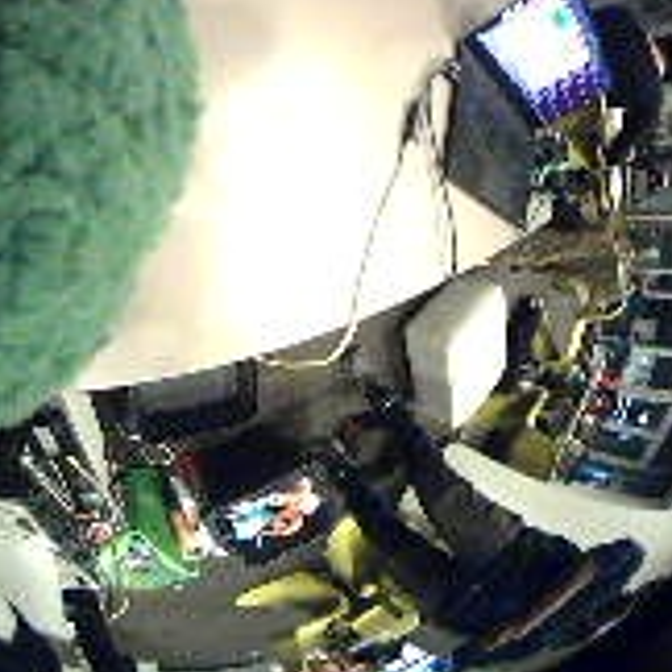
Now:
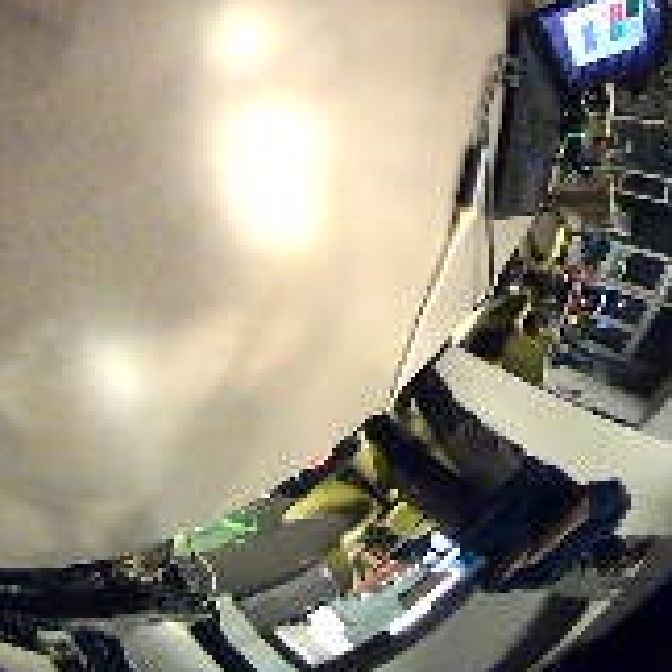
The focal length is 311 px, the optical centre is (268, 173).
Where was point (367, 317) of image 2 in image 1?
[320, 185]
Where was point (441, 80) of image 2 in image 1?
[380, 52]
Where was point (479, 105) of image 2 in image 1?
[418, 83]
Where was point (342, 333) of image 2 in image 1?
[298, 185]
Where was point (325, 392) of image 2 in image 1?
[282, 243]
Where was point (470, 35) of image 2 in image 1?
[409, 37]
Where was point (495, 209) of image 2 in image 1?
[447, 170]
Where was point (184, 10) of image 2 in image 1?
out of view
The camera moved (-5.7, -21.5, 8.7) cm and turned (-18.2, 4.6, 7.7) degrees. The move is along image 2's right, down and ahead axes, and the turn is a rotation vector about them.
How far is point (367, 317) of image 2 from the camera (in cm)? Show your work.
Same point in image 1: (320, 185)
Lens distortion: too large to triangulate
Depth ~ 23.4 cm
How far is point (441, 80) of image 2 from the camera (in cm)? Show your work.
Same point in image 1: (380, 52)
Lens distortion: too large to triangulate
Depth ~ 23.6 cm
